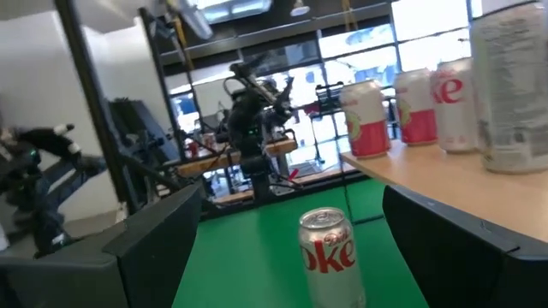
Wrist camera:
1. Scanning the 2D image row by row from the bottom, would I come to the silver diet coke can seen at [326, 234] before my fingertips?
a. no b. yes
b
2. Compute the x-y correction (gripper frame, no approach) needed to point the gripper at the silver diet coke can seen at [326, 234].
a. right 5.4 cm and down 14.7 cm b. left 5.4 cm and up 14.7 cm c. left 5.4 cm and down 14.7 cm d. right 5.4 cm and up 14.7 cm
a
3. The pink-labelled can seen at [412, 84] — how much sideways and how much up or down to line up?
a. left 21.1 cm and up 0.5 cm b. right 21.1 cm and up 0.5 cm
b
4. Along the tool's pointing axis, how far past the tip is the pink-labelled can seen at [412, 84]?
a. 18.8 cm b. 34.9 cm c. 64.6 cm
b
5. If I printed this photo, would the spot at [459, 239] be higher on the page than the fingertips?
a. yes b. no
b
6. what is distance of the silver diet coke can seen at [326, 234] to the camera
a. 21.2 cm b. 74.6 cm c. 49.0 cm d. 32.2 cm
d
